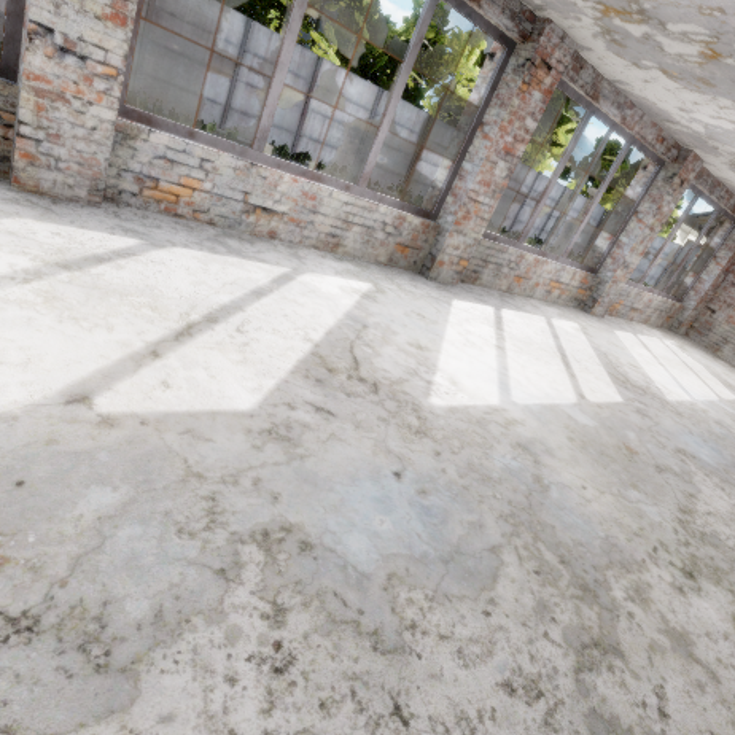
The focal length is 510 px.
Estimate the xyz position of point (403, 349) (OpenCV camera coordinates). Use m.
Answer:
(0.32, -0.16, 4.33)

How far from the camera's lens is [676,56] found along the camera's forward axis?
4.81 m

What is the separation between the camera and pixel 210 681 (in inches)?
59.5

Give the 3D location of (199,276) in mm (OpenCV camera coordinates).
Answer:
(-1273, -701, 3980)

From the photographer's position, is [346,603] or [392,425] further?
[392,425]

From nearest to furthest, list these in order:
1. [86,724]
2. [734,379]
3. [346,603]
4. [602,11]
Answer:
[86,724], [346,603], [602,11], [734,379]

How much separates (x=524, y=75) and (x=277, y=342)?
4570 millimetres

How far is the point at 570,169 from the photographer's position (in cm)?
3736

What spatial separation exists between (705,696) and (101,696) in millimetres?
2426

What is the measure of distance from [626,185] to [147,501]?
43522 millimetres

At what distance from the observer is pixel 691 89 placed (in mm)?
5524

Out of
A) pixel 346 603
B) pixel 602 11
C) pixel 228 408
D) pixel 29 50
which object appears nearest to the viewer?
pixel 346 603

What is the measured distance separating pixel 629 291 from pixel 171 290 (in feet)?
31.9

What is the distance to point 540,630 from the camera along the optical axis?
84.9 inches

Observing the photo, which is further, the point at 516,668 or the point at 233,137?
the point at 233,137

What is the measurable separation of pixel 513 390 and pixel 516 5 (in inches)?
167

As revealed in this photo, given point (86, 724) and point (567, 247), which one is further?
point (567, 247)

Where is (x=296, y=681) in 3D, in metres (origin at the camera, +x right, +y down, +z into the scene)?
(-0.22, 0.98, 1.60)

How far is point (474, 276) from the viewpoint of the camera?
299 inches

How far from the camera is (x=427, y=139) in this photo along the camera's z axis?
75.3ft

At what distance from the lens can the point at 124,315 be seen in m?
3.07

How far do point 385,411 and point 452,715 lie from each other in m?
1.83

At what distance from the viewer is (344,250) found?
20.1 ft
